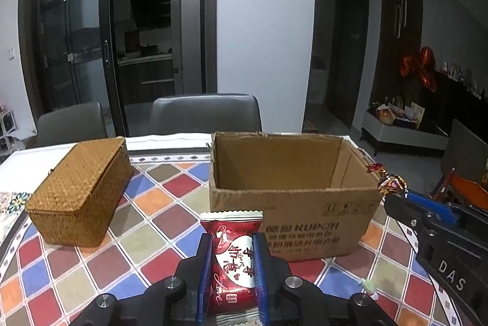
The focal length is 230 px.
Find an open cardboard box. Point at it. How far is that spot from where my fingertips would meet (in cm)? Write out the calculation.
Where the fingertips would meet: pixel (231, 241), depth: about 13.1 cm
Open cardboard box: pixel (290, 197), depth: about 24.4 cm
Forward = object depth - fingertip depth = 24.4 - 13.1 = 11.3 cm
Right of the fingertips: about 6.5 cm
Down from the fingertips: about -1.8 cm
Straight-line distance = sqrt(forward^2 + right^2 + down^2) = sqrt(11.3^2 + 6.5^2 + (-1.8)^2) = 13.2 cm
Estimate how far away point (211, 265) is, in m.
0.095
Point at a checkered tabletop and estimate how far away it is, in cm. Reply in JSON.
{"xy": [62, 275], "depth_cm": 28.7}
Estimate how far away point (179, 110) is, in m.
0.708
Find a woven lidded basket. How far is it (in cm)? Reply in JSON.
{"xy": [81, 194], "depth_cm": 32.0}
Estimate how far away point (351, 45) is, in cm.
231.3
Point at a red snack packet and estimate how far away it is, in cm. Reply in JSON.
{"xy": [233, 264], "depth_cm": 10.1}
